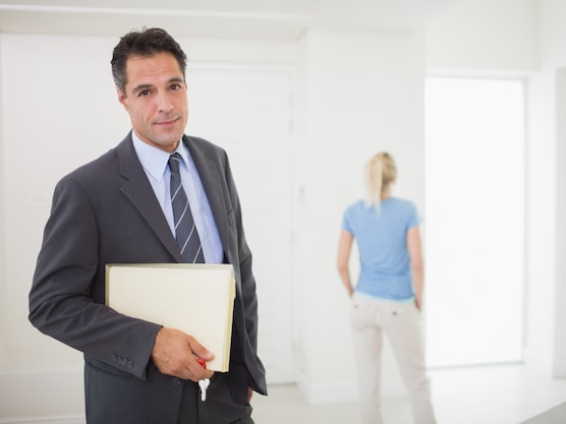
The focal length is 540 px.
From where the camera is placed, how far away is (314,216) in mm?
3258

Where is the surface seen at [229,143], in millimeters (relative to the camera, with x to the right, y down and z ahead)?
(-323, -412, 3254)

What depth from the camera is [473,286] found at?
3.67 metres

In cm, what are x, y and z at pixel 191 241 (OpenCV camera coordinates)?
(-20, 6, 118)

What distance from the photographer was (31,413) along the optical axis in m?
2.72

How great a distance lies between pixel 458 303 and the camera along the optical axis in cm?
361

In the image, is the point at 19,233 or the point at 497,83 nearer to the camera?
the point at 19,233

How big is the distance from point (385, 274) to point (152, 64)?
1578 mm

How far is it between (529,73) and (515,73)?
0.10 m

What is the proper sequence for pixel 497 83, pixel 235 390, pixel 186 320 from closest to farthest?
pixel 186 320 < pixel 235 390 < pixel 497 83

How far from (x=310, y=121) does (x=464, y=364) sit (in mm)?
1944

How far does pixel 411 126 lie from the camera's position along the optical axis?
10.9 feet

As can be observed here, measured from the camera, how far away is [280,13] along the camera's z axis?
9.41ft

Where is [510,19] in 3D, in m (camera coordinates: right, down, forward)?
(1.52, -1.29, 3.56)

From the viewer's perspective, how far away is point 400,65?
10.8ft

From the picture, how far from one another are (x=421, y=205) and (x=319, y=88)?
0.96 m

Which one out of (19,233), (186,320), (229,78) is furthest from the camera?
(229,78)

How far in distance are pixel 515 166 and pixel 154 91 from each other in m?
3.22

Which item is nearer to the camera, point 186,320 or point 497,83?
point 186,320

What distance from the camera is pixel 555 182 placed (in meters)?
3.50

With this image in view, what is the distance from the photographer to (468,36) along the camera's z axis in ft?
11.6

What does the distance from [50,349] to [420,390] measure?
1.88m

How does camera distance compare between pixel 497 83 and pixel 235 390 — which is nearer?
pixel 235 390
